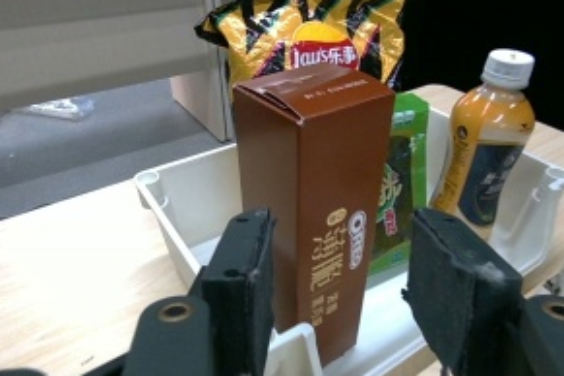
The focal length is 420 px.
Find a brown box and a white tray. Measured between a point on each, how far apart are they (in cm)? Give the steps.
Brown box: at (313, 109), depth ~ 16.4 cm
White tray: at (188, 187), depth ~ 35.2 cm
Gap across the image ~ 10.3 cm
Depth gap = 35.2 - 16.4 = 18.8 cm
Straight-line distance = sqrt(gap across the image**2 + depth gap**2) = sqrt(10.3**2 + 18.8**2) = 21.4 cm
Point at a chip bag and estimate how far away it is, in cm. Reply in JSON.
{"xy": [313, 24], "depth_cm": 30.3}
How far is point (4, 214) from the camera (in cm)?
138.9
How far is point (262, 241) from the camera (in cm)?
8.8
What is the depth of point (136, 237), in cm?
39.1
